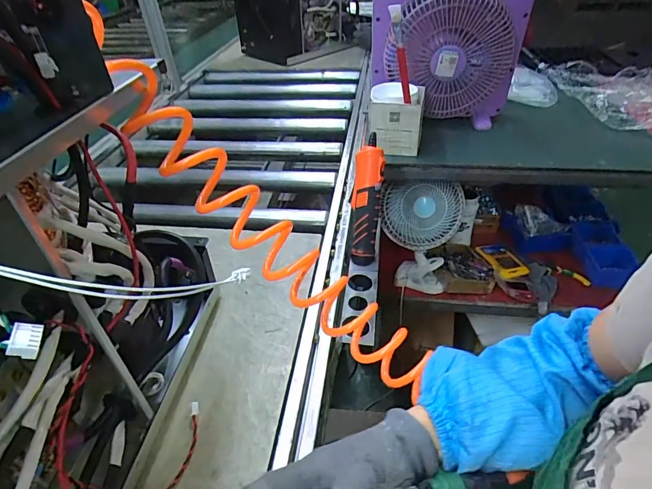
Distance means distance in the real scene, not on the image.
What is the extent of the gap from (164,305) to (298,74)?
113.7 cm

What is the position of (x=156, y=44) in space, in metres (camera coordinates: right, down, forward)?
(-0.517, -0.607, 1.205)

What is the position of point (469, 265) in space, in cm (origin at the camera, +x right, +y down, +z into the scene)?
(40.3, 6.0, 111.4)

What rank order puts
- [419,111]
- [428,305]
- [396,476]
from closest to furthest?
[396,476], [419,111], [428,305]

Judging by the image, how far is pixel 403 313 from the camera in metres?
1.093

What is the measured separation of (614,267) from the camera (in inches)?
43.20

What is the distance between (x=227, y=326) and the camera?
54.4cm

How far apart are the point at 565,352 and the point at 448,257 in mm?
824

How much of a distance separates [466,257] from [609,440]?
0.954 meters

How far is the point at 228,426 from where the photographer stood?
1.440 ft

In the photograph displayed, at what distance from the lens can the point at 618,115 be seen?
0.906 meters

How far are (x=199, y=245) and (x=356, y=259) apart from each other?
25.8 centimetres

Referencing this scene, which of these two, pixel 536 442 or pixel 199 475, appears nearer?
pixel 536 442

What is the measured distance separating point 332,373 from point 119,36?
2.393 meters

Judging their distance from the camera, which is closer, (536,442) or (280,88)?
(536,442)

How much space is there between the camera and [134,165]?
0.400 meters

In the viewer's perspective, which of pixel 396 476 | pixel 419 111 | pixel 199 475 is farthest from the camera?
pixel 419 111

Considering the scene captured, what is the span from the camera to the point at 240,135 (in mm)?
1127

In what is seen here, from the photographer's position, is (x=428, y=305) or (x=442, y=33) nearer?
(x=442, y=33)

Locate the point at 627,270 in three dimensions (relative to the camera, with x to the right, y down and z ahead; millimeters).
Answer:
(832, 71, 1093)

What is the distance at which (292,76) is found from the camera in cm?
139.2

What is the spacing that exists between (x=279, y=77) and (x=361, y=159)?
0.922 meters

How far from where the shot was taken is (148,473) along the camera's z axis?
409mm
